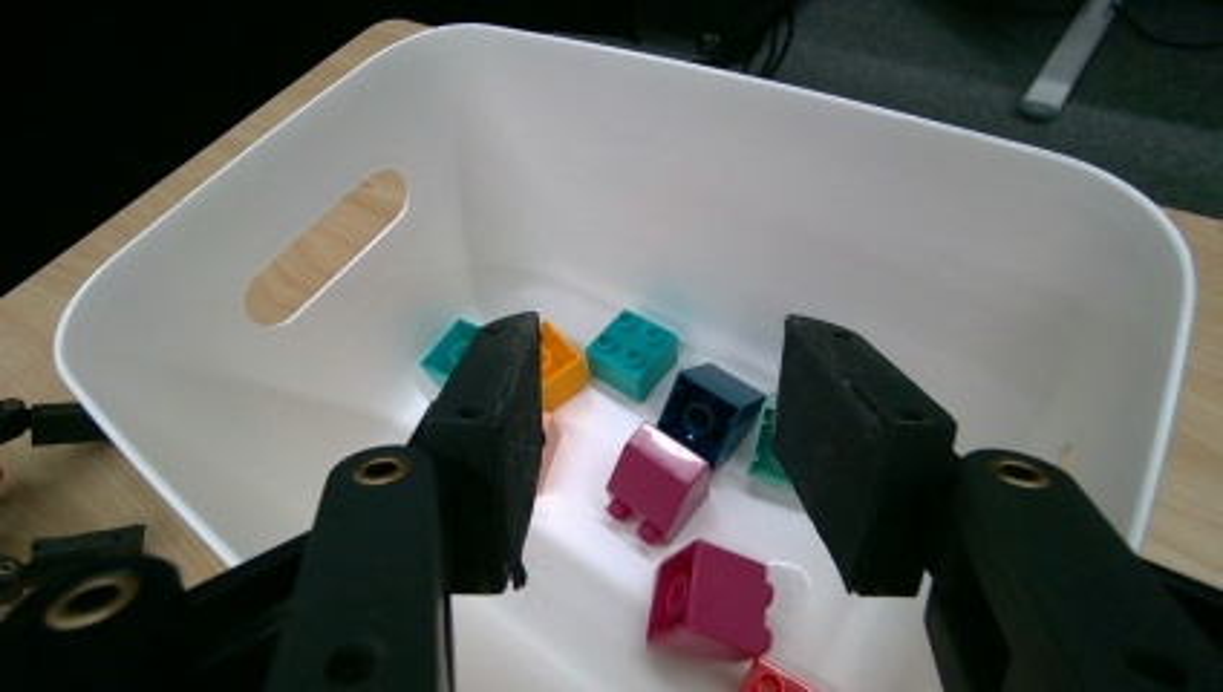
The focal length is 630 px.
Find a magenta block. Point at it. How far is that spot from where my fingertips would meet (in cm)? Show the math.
Where the fingertips would meet: at (659, 382), depth ≈ 11.2 cm
Magenta block: at (659, 477), depth ≈ 24.1 cm
Forward = object depth − fingertip depth = 24.1 − 11.2 = 12.9 cm
Right of the fingertips ≈ 1.0 cm
Down from the fingertips ≈ 4.4 cm
Distance = √(forward² + right² + down²) = √(12.9² + 1.0² + 4.4²) = 13.7 cm
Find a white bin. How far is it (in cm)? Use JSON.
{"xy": [716, 200], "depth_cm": 23.2}
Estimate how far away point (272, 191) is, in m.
0.224
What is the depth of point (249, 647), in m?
0.060
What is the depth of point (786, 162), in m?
0.202
